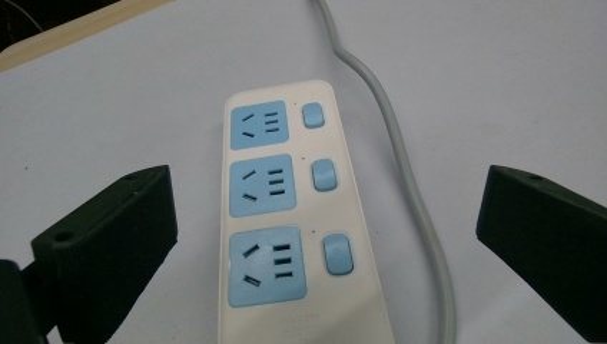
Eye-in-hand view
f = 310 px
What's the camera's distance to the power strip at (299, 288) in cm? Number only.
13.3
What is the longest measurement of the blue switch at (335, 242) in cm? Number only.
1.8
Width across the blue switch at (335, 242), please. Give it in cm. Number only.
1.1
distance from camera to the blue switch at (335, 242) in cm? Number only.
14.1
